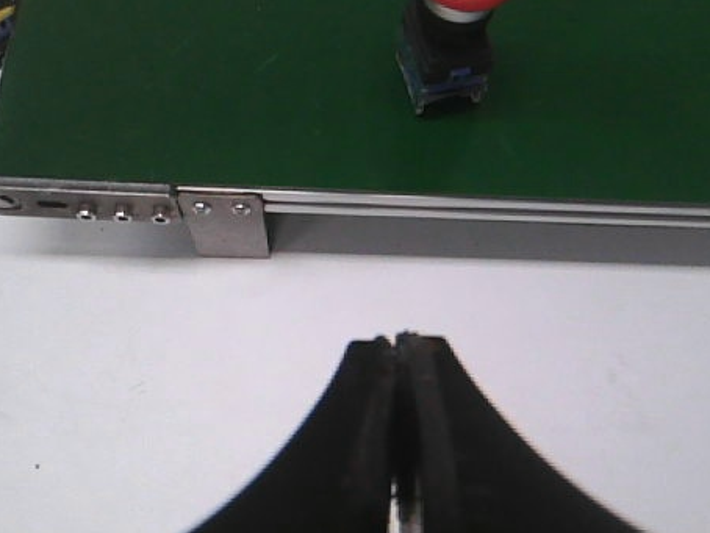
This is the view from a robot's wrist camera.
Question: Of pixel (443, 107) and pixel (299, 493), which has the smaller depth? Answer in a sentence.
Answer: Pretty sure it's pixel (299, 493).

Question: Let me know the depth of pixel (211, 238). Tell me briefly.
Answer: 34.6 centimeters.

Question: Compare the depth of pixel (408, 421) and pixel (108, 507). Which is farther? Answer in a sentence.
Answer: Pixel (108, 507) is the more distant one.

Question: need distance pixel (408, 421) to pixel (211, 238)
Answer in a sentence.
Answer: That's roughly 25.1 centimeters.

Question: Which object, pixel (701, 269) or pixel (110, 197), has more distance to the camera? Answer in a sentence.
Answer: That would be pixel (701, 269).

